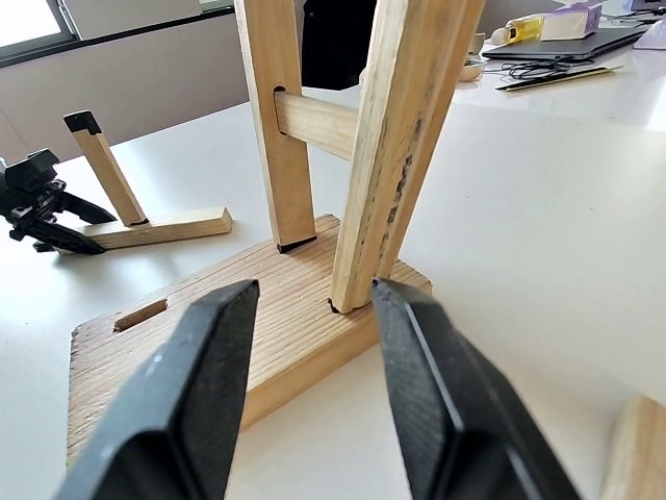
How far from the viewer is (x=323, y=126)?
0.170 meters

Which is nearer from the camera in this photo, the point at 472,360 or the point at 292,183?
the point at 472,360

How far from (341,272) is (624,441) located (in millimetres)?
146

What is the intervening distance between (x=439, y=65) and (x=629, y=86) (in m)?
0.602

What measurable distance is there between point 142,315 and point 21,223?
23.0 centimetres

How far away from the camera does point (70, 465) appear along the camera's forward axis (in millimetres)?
147

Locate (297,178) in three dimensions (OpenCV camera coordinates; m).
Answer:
(-0.022, -0.065, 0.229)

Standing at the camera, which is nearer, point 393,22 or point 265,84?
point 393,22

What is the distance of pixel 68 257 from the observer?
0.369 metres

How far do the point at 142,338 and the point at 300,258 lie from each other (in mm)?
117

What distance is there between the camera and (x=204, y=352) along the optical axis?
0.064 metres

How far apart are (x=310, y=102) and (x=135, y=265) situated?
0.864 ft

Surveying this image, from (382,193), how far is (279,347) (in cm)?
10.3

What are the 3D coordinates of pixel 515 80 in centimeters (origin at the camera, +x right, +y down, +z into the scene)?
(35.5, -35.3, 59.5)

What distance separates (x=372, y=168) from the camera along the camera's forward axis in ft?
0.420

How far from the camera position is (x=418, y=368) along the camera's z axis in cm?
6.4

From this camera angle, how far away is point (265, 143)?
8.30 inches

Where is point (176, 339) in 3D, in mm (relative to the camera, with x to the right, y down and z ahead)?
(-32, 15, 67)

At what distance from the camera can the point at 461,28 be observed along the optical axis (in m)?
0.105

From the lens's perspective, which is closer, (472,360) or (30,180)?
(472,360)

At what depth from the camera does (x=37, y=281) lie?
0.339 meters

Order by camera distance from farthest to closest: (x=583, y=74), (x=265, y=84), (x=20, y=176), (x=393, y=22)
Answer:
(x=583, y=74) → (x=20, y=176) → (x=265, y=84) → (x=393, y=22)

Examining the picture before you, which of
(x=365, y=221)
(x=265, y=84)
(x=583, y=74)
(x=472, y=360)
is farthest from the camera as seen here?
(x=583, y=74)
